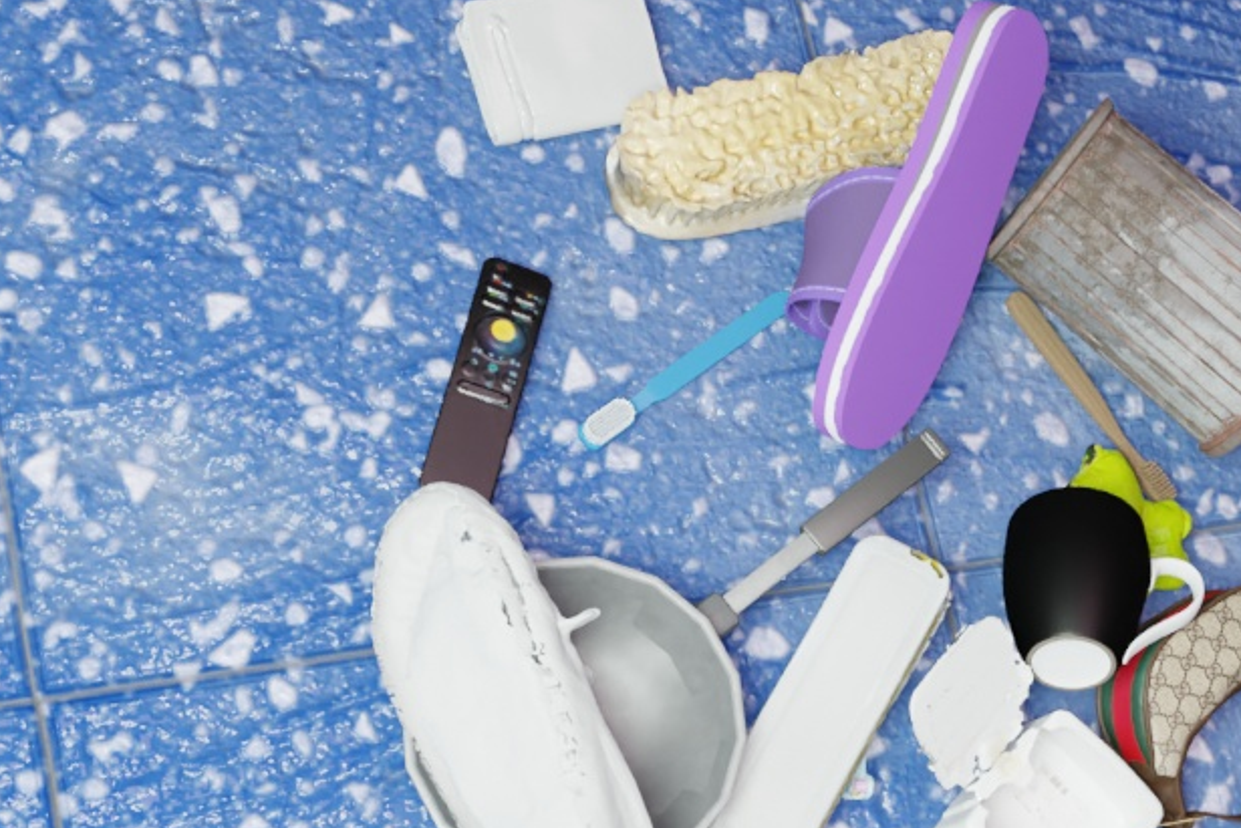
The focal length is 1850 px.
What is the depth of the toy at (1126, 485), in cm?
114.4
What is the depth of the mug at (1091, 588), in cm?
107.4
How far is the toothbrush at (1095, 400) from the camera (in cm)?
116.8
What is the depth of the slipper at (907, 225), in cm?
107.9
